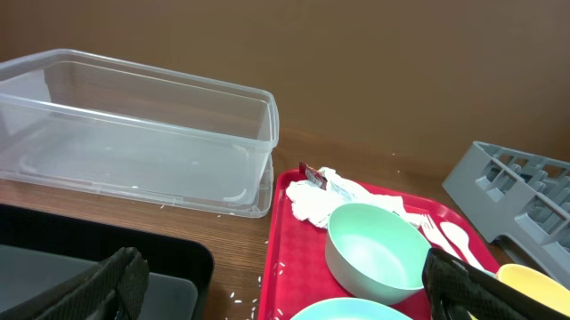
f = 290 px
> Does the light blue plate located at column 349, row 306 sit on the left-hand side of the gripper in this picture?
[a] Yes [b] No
b
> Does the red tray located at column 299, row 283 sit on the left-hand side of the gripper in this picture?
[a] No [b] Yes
a
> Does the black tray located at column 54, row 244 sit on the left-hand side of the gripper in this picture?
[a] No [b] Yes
b
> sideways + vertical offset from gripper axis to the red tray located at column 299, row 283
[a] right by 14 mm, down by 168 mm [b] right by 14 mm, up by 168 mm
a
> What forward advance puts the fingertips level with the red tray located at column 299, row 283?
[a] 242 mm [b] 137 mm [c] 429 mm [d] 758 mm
b
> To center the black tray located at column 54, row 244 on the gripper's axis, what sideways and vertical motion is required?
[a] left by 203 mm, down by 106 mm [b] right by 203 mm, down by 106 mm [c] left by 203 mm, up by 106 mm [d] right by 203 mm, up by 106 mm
a
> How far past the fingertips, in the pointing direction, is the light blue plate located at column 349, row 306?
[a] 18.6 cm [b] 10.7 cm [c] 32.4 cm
b
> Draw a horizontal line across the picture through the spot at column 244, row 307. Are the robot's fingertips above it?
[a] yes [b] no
a
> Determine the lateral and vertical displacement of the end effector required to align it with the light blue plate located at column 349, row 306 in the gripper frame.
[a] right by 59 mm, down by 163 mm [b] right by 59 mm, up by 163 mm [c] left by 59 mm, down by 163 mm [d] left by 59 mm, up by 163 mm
a
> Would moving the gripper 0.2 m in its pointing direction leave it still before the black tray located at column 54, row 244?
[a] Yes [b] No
b
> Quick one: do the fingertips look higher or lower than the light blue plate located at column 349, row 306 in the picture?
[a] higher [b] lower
a
